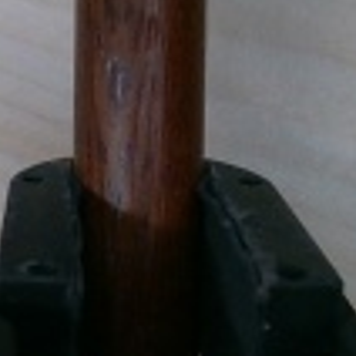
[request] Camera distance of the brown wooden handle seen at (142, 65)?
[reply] Along the camera's viewing axis, the brown wooden handle seen at (142, 65) is 87 mm out.
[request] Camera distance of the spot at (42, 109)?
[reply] Along the camera's viewing axis, the spot at (42, 109) is 146 mm out.
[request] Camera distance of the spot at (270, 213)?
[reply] Along the camera's viewing axis, the spot at (270, 213) is 87 mm out.
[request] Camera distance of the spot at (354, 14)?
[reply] Along the camera's viewing axis, the spot at (354, 14) is 151 mm out.
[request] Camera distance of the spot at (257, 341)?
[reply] Along the camera's viewing axis, the spot at (257, 341) is 75 mm out.
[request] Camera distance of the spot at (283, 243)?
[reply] Along the camera's viewing axis, the spot at (283, 243) is 80 mm out.
